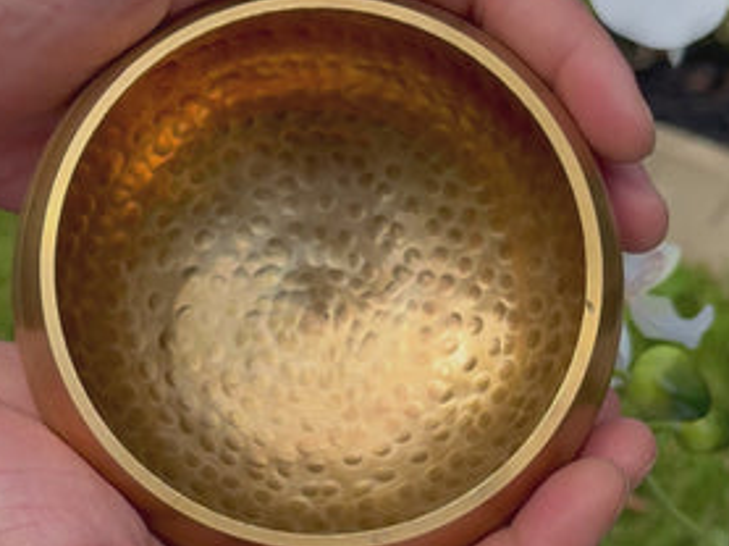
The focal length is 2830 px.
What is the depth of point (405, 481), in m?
0.560
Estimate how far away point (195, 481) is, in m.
0.559
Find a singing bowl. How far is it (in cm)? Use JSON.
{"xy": [321, 287], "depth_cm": 57.4}
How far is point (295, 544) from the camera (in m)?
0.540
